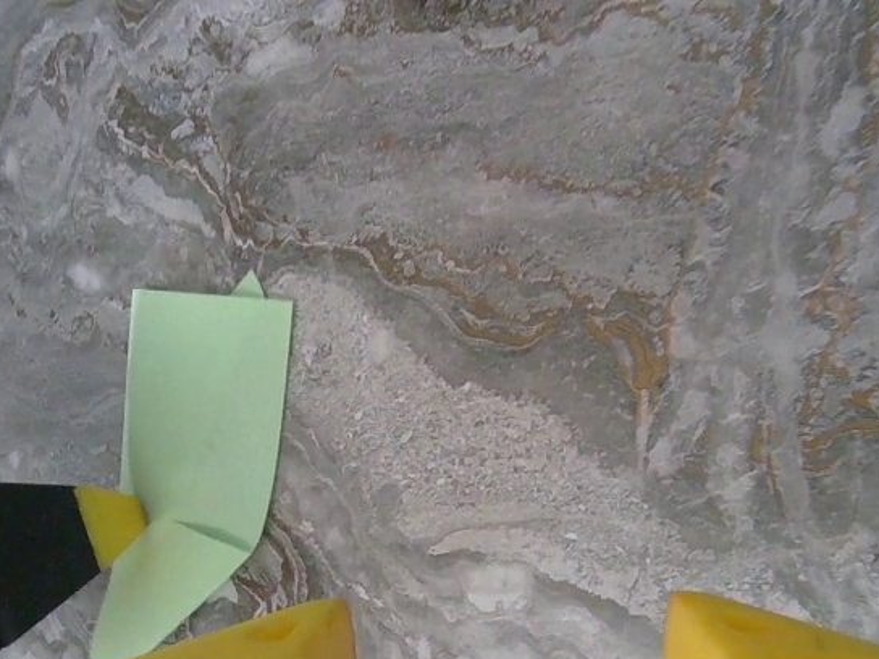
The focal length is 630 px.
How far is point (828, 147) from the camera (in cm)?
15.9
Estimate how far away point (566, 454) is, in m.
0.189
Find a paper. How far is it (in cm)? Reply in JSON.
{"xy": [207, 356], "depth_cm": 27.1}
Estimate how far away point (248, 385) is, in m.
0.258
